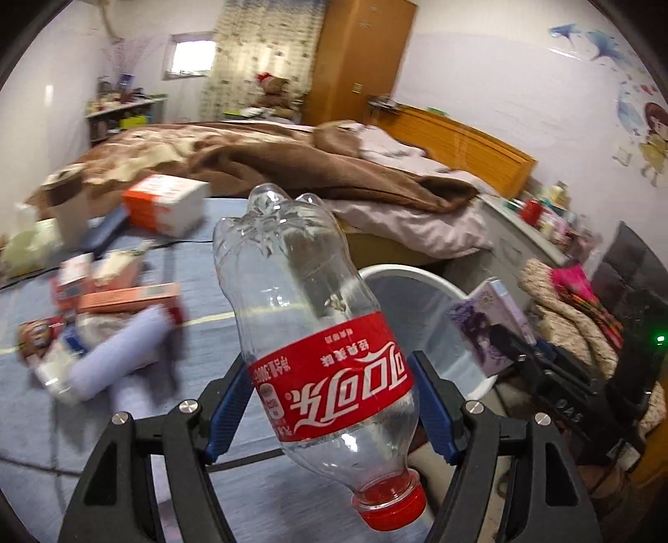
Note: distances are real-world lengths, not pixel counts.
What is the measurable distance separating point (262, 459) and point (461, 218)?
92.8 centimetres

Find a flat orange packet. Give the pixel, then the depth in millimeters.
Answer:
(129, 298), 185 millimeters

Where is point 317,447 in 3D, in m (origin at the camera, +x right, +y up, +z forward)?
(-0.005, -0.056, 0.079)

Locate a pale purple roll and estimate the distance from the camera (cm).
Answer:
(120, 346), 15.5 cm

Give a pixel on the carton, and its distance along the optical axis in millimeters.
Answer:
(487, 326), 182 millimeters

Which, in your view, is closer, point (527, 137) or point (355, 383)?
point (355, 383)

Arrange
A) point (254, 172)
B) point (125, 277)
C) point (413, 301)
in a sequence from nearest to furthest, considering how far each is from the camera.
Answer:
point (125, 277), point (413, 301), point (254, 172)

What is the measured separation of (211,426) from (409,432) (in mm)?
72

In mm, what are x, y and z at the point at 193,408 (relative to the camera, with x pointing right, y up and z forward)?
(-47, -40, 72)

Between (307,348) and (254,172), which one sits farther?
(254,172)

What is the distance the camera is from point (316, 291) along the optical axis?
9.5cm

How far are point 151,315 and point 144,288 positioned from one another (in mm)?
35

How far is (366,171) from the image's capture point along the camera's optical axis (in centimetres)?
74.5

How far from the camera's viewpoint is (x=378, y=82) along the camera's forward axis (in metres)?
1.59

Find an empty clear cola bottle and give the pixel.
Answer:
(317, 333)

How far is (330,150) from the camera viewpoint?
91.9 centimetres

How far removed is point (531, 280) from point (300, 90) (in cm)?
255.5

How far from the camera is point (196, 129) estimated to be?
114.2 cm

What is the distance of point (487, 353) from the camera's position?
0.18 meters

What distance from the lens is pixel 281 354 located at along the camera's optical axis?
0.09 meters

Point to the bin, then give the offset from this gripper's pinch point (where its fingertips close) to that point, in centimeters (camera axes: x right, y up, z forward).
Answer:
(418, 300), offset (15.0, 1.5, 29.3)

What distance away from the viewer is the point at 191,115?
1834 mm
